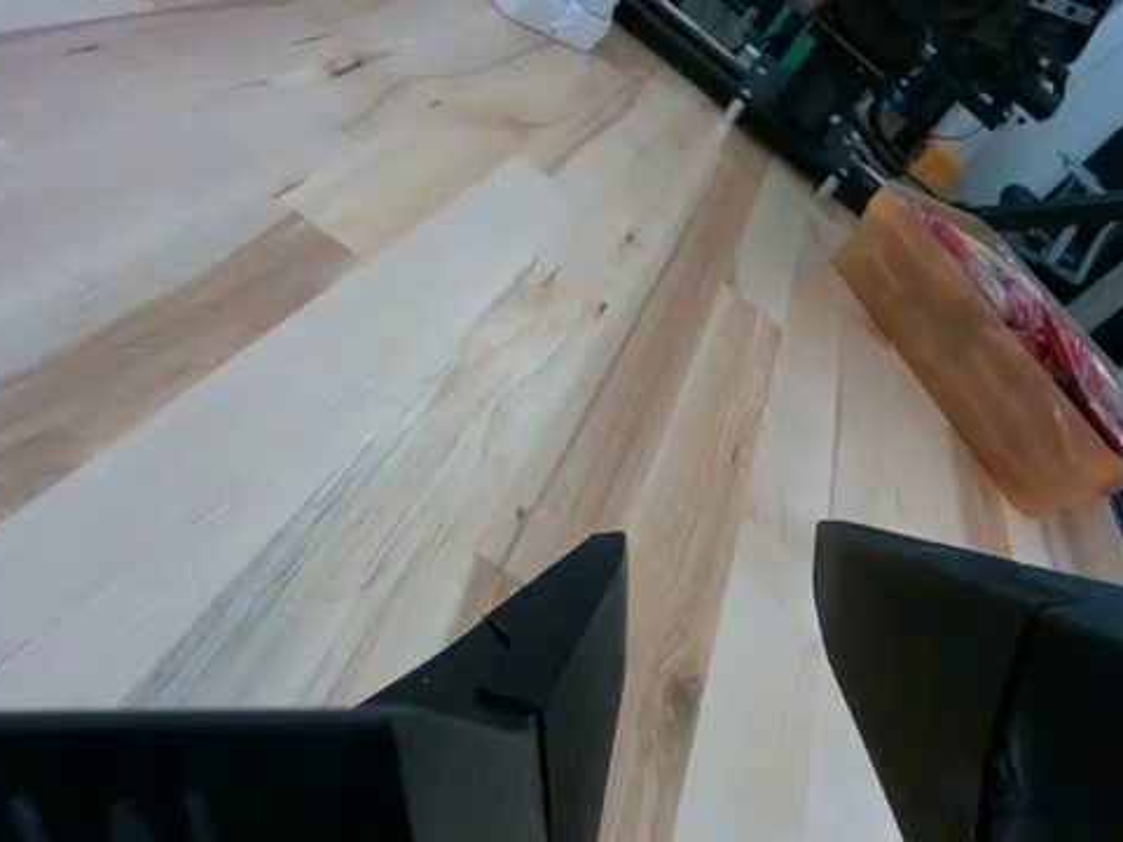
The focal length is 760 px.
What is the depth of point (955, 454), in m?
0.49
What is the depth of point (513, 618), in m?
0.07
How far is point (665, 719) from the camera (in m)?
0.23
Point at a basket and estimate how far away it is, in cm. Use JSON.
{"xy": [974, 370], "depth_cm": 50.0}
